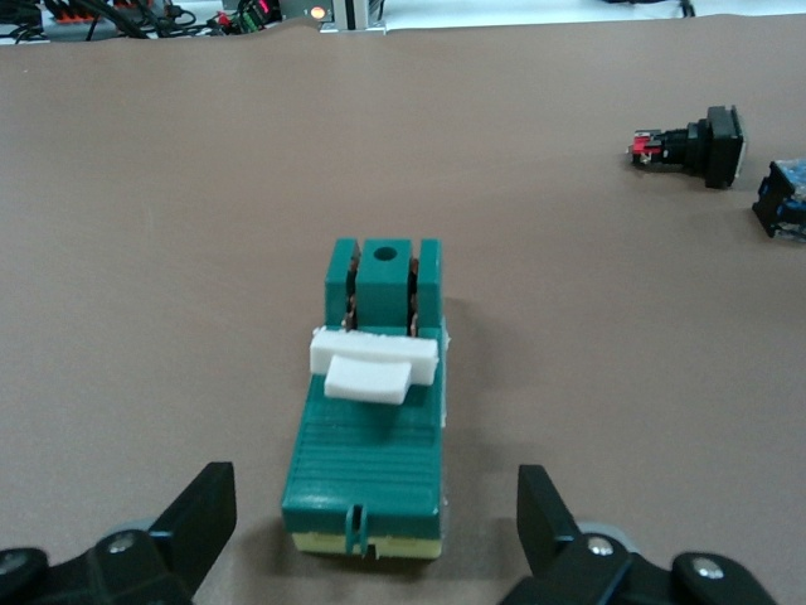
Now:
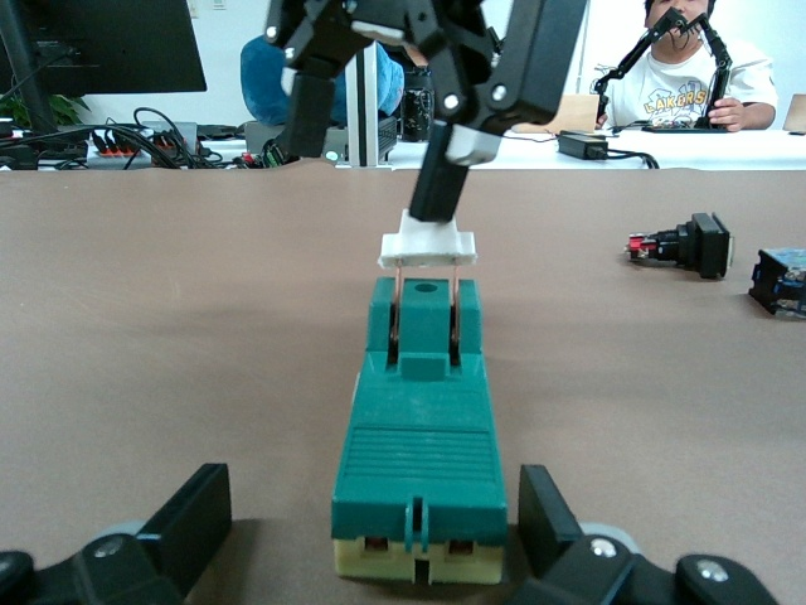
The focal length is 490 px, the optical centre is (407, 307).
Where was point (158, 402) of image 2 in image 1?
[137, 363]
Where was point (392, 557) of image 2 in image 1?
[341, 542]
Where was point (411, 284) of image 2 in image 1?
[371, 247]
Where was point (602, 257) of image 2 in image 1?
[602, 159]
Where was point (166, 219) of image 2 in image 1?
[137, 118]
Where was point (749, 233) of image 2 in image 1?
[777, 118]
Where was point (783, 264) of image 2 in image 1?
[791, 184]
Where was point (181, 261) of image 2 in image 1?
[155, 179]
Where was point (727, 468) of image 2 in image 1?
[675, 432]
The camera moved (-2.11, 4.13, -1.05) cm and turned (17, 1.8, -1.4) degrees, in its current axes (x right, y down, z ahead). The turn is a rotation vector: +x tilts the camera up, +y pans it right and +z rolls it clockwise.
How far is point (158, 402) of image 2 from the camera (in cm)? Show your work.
Same point in image 1: (137, 363)
Lens distortion: small
Without the rotation = (137, 363) rotated by (-17, -1.8, 1.4) degrees = (90, 515)
Parallax in y = 515 - 402 = 113 px
Pixels from centre = 515 - 307 = 208 px
Depth = (focal length × move down - pixels from centre × move ahead) / parallax = (490 × 4.13 - 208 × (-1.05)) / 113 = (2023.7 - (-218.4)) / 113 = 2242.1 / 113 = 19.8 cm
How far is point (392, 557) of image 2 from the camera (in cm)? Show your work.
Same point in image 1: (341, 542)
Lens distortion: small
Without the rotation = (341, 542) rotated by (-17, -1.8, 1.4) degrees = (299, 758)
Parallax in y = 758 - 557 = 201 px
Pixels from centre = 758 - 307 = 451 px
Depth = (focal length × move down - pixels from centre × move ahead) / parallax = (490 × 4.13 - 451 × (-1.05)) / 201 = (2023.7 - (-473.55)) / 201 = 2497.25 / 201 = 12.4 cm
